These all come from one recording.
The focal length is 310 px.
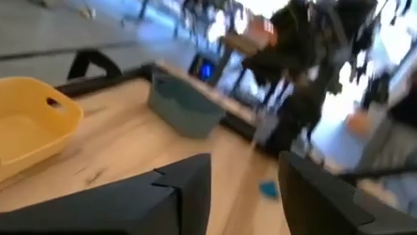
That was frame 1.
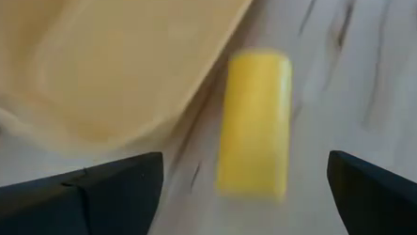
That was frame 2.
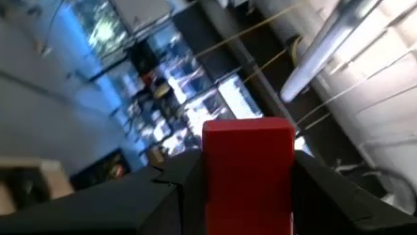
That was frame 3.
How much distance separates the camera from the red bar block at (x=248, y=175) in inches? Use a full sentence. The camera depth at the red bar block at (x=248, y=175) is 3.8 inches.
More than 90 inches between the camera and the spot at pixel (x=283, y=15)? Yes.
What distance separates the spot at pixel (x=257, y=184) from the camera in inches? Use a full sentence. Measured from the camera, the spot at pixel (x=257, y=184) is 3.9 inches away.
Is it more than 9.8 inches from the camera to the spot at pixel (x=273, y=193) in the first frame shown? Yes.
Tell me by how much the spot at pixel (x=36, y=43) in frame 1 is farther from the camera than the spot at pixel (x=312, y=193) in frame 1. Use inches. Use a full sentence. The range offset of the spot at pixel (x=36, y=43) in frame 1 beyond the spot at pixel (x=312, y=193) in frame 1 is 96.9 inches.
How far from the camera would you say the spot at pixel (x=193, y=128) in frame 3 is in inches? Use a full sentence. The depth of the spot at pixel (x=193, y=128) in frame 3 is 174.8 inches.
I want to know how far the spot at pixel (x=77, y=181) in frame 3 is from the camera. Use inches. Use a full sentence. The distance between the camera and the spot at pixel (x=77, y=181) in frame 3 comes out to 96.4 inches.
